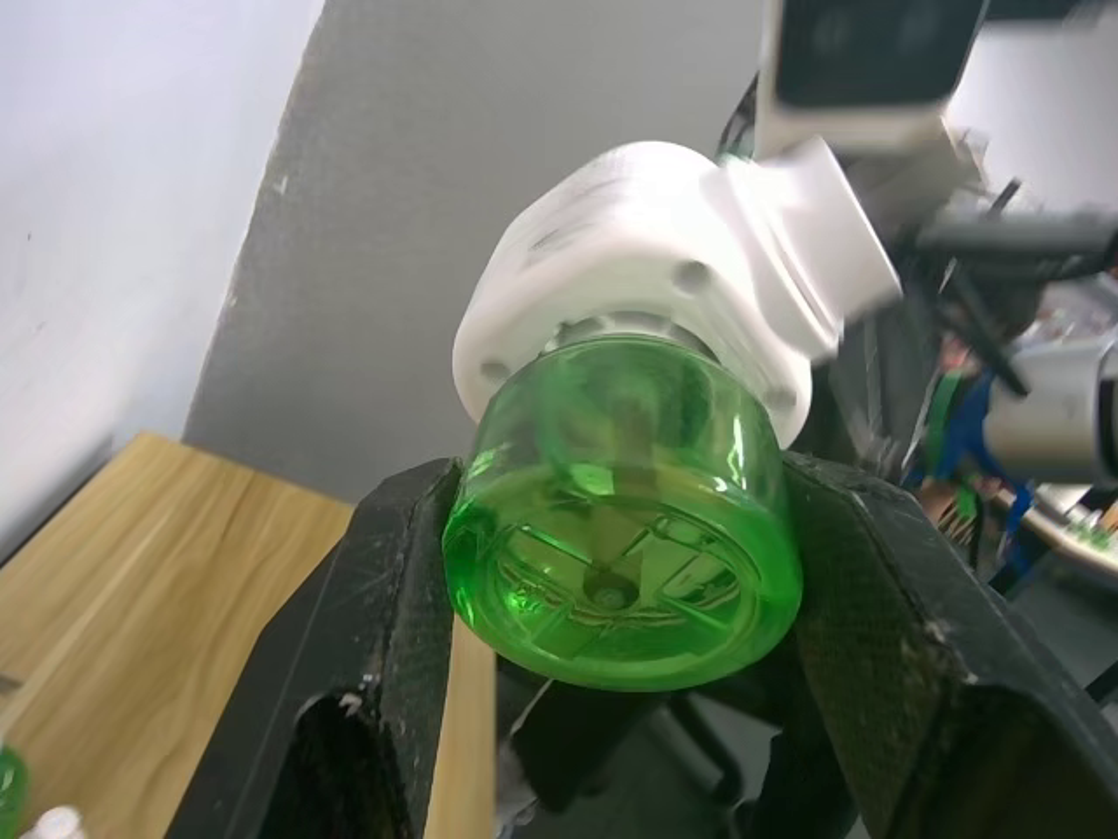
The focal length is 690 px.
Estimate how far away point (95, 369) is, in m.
0.436
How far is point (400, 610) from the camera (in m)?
0.064
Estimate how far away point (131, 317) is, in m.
0.470
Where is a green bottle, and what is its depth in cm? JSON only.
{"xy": [619, 546], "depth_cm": 8.3}
